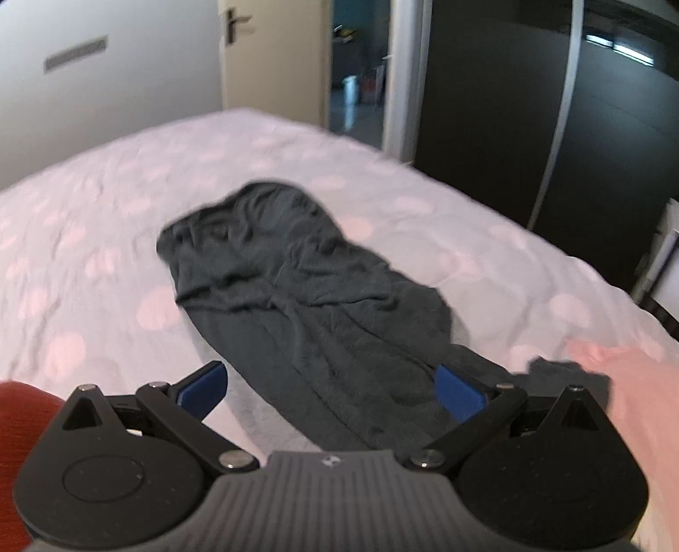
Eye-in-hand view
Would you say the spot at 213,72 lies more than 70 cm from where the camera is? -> yes
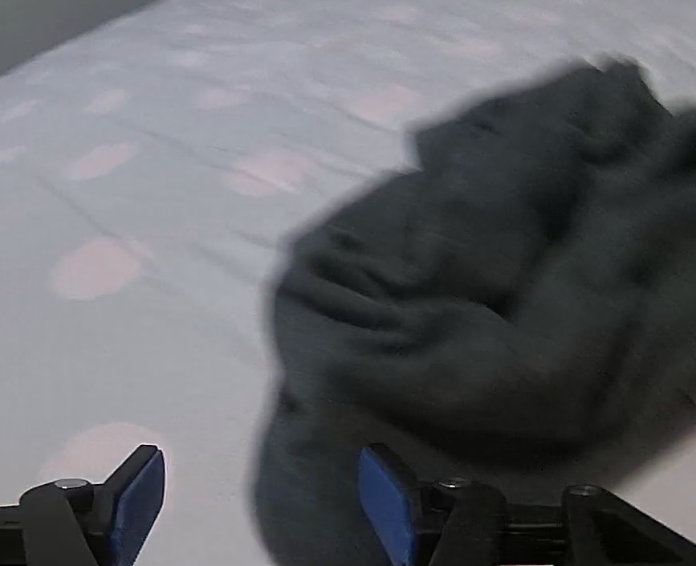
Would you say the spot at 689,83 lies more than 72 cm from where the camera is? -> no
